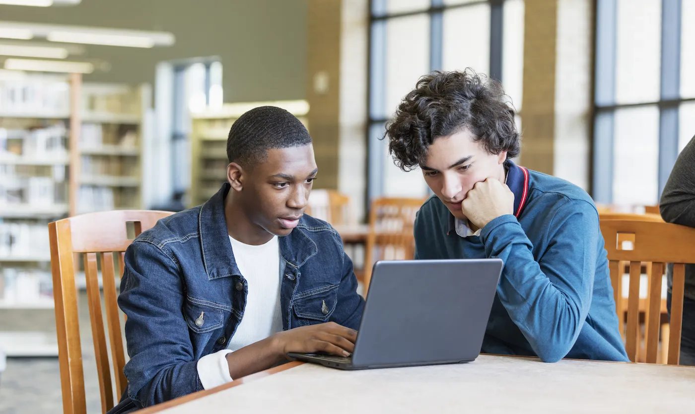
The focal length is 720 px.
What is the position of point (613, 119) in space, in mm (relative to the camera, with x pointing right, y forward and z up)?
(1992, 5387, 658)

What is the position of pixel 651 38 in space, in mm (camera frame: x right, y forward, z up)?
(2157, 5102, 1198)

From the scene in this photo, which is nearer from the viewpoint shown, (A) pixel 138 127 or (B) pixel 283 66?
(A) pixel 138 127

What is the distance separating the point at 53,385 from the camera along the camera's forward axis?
3.71m

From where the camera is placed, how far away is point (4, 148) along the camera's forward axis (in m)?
5.20

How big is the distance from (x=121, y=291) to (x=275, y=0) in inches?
338

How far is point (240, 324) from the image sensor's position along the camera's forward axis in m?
1.42

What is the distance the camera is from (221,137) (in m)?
9.83

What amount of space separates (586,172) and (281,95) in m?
4.70

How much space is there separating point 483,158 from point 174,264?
616 mm

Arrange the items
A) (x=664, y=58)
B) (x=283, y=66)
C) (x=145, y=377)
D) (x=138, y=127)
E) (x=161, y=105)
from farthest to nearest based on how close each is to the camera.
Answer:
(x=161, y=105), (x=283, y=66), (x=138, y=127), (x=664, y=58), (x=145, y=377)

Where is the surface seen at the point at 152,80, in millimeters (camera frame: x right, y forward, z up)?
(-2941, 10852, 1903)

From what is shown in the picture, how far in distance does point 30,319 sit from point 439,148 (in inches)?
206

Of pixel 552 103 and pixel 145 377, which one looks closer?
pixel 145 377

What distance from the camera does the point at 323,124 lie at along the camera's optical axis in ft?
24.0

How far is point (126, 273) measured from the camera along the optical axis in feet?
4.33

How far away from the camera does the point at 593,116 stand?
5.47 m

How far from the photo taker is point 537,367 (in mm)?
1172

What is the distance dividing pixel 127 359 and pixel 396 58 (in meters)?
4.40

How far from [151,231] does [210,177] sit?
8.79 meters

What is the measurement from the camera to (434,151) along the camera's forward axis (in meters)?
1.36

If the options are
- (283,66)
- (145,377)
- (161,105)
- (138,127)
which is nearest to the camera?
(145,377)

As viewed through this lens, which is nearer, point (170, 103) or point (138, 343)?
point (138, 343)
